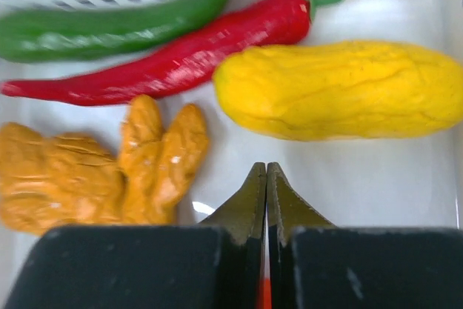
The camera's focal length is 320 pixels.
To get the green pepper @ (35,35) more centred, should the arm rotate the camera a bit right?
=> No
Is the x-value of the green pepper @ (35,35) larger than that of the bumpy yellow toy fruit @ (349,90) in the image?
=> No
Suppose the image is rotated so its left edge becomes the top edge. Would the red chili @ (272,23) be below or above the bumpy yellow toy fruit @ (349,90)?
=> Above
